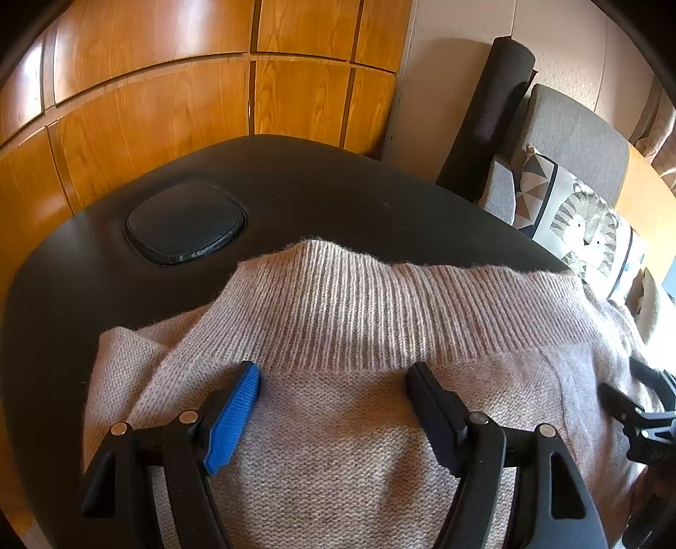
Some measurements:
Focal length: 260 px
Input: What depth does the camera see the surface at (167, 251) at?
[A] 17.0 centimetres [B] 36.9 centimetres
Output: A
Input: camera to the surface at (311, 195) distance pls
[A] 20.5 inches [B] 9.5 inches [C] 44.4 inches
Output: B
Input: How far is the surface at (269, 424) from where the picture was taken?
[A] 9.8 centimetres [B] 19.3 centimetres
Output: A
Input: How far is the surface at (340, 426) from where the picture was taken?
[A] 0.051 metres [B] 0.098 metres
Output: B
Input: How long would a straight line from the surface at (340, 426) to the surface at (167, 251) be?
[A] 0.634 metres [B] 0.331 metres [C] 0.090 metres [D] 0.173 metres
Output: D
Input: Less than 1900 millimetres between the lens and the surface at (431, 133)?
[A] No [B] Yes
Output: B
